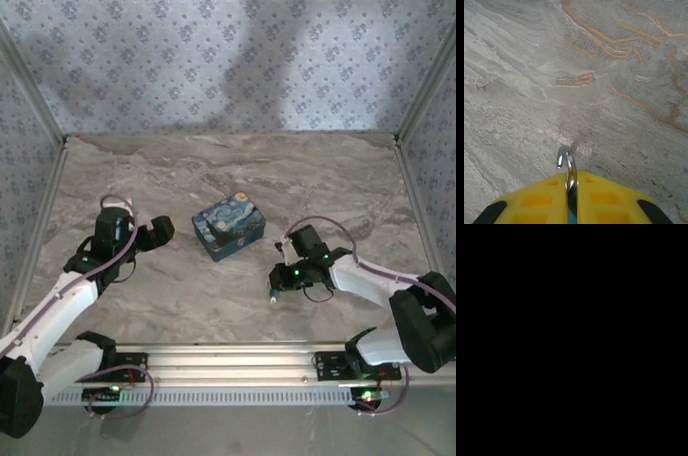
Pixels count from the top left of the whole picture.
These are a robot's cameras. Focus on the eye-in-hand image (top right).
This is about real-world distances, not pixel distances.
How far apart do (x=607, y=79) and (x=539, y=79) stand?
1.72 inches

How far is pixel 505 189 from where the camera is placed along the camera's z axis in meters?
0.143

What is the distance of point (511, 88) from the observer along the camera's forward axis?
126mm

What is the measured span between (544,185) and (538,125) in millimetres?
51

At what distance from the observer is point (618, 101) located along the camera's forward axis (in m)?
0.095

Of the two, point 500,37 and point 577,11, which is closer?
point 577,11

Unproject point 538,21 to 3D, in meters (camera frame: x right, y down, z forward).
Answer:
(-0.023, -0.054, 0.109)

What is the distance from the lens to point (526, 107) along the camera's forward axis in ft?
0.399

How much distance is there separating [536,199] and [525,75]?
77mm

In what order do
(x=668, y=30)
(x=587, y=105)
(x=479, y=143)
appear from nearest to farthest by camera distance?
(x=668, y=30) < (x=587, y=105) < (x=479, y=143)

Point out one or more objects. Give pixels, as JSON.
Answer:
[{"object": "padlock", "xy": [568, 161]}]

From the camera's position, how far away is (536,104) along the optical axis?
0.386 ft

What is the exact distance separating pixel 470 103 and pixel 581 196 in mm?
127

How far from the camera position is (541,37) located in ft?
0.358

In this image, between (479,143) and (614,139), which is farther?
(479,143)

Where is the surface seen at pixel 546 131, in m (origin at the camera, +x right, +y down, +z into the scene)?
(-0.019, 0.013, 0.117)

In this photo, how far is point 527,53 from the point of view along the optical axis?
0.377ft

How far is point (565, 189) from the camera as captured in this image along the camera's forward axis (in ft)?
0.240
